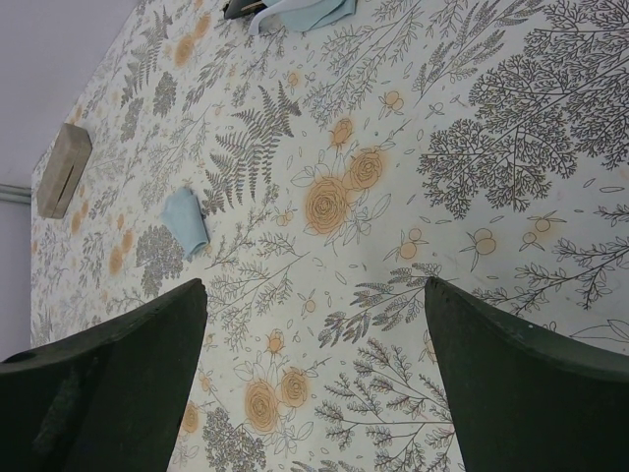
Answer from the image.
Input: how far is the small light blue cloth at column 182, row 218 in front of gripper along the direction its pointing
[metres] Return JSON.
Output: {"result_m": 0.196}
Input: Need the left-right offset of the small light blue cloth at column 182, row 218 wrt the fingertips. [metres] Return JSON. Use signs: + is right.
Output: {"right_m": -0.140}
